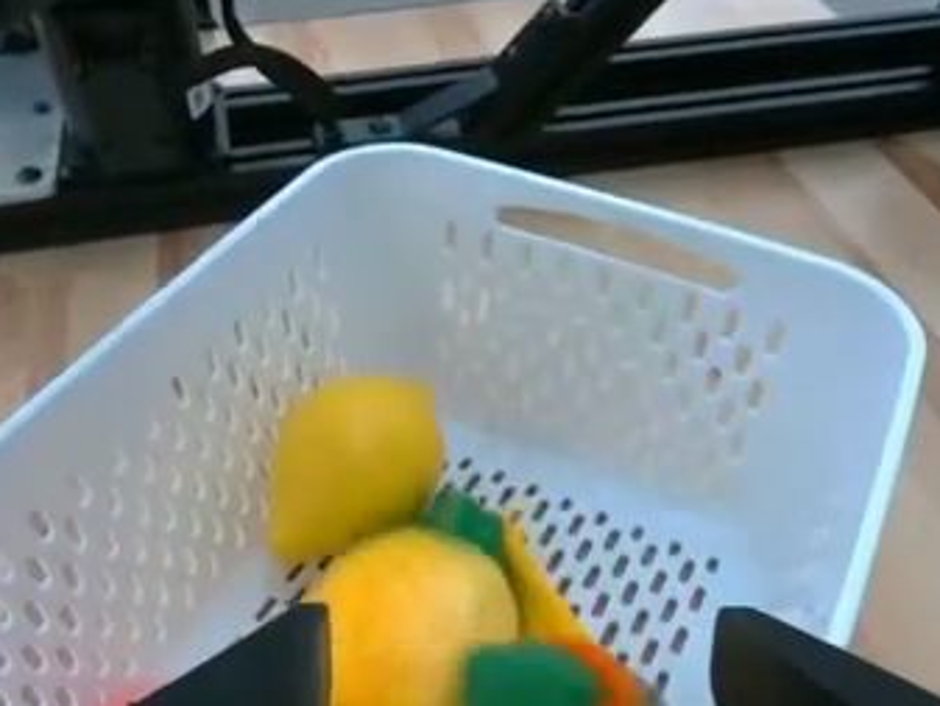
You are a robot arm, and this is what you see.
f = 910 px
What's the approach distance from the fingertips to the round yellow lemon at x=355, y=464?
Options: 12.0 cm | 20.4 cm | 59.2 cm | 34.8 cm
12.0 cm

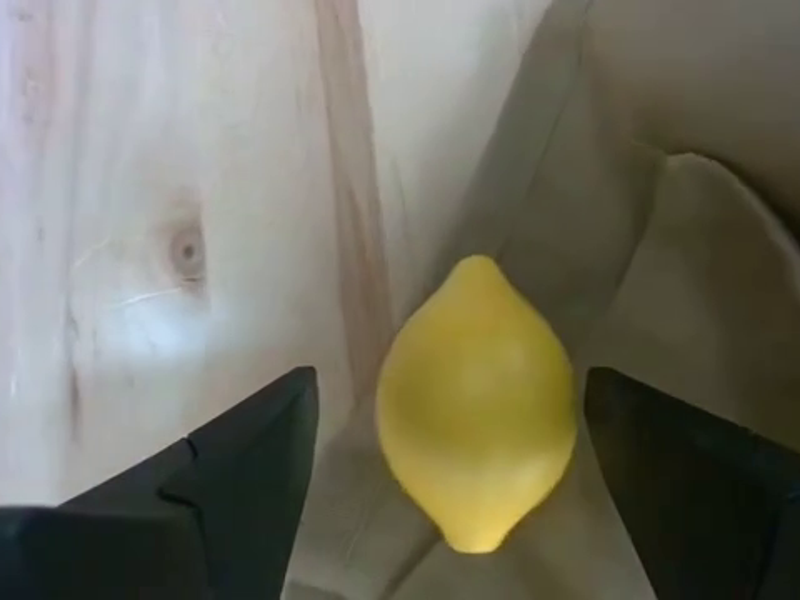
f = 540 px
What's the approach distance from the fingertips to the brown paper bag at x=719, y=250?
1.5 cm.

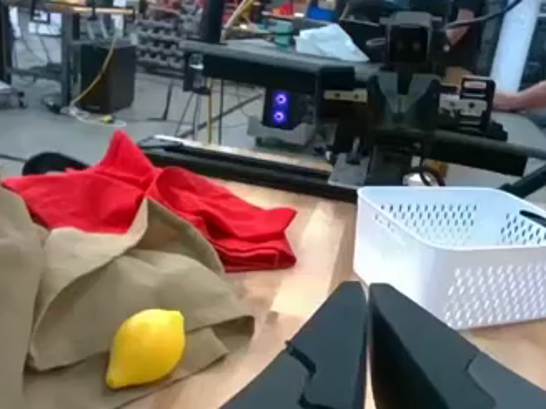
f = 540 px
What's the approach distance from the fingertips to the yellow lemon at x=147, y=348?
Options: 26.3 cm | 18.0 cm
18.0 cm

